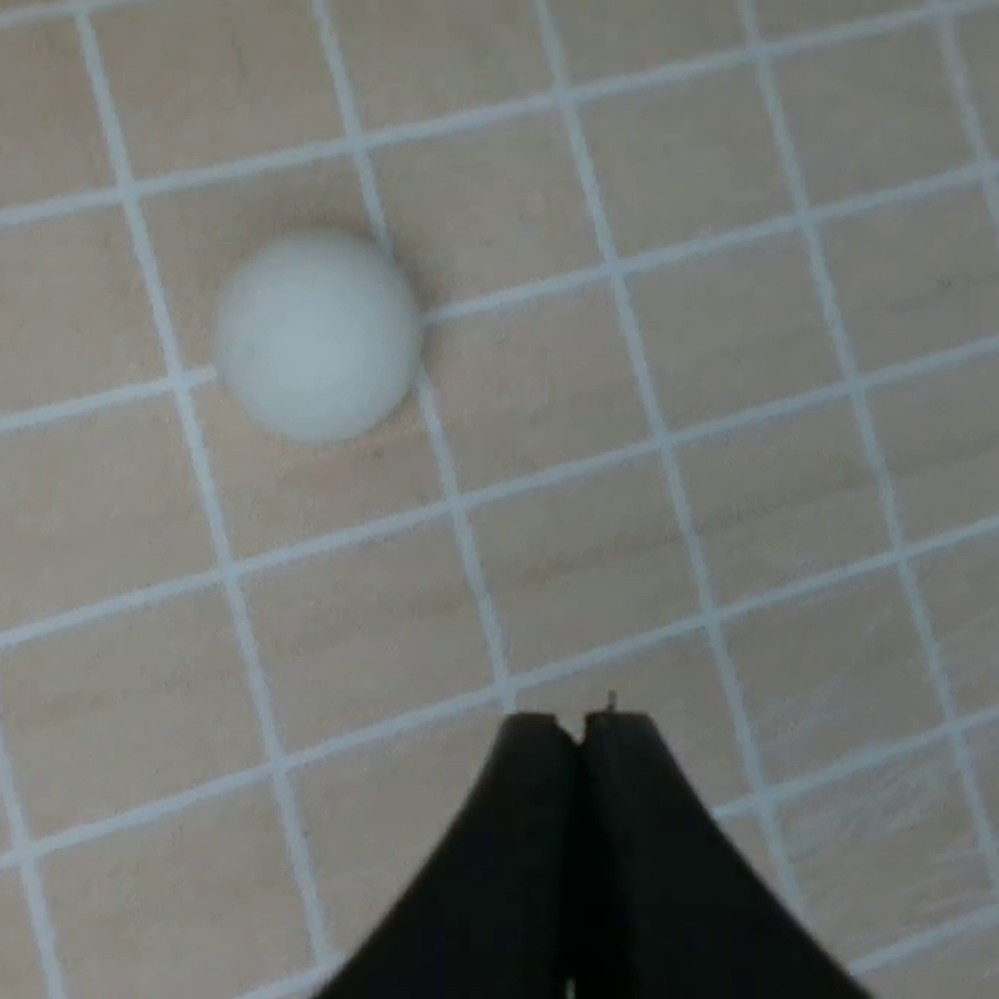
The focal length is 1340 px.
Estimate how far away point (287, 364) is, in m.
0.245
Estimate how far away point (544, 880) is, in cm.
8.7
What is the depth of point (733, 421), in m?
0.300
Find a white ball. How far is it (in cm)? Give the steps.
Pixel: (320, 320)
Opposite edges: (245, 263), (393, 410)
Span in the image = √((393 - 245)² + (410 - 263)²) = 209 px
Real span ≈ 3.8 cm
Depth = focal length × real span / span in the image = 1340 × 3.8 / 209 = 24.4 cm
